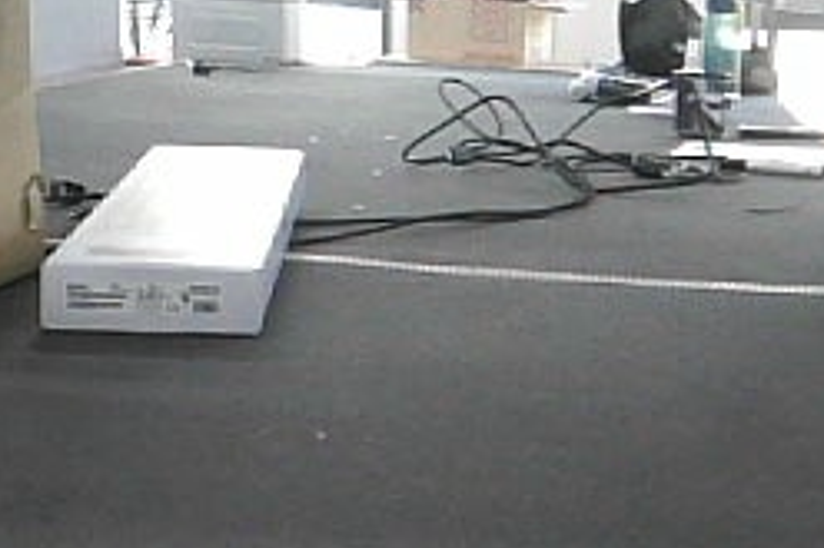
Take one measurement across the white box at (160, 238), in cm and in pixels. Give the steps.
Physical size ≈ 14.4 cm
Opposite edges: (72, 236), (284, 242)
Size in the image = sqrt((284 - 72)^2 + (242 - 236)^2) = 212 px
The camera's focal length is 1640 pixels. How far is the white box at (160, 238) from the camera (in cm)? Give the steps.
Depth = focal length * physical size / size in the image = 1640 * 14.4 / 212 = 111.4 cm
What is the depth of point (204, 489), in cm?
80.1
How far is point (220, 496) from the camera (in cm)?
79.2
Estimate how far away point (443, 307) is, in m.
1.218
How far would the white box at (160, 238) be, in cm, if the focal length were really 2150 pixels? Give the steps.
Depth = focal length * physical size / size in the image = 2150 * 14.4 / 212 = 146.0 cm
